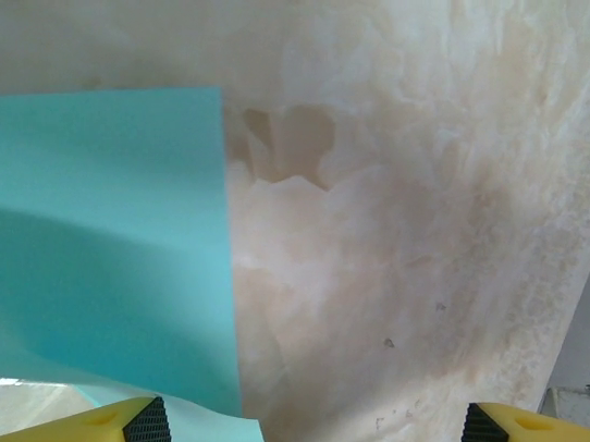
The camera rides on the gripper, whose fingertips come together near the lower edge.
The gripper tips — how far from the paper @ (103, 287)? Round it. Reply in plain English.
Around 6cm, I'd say.
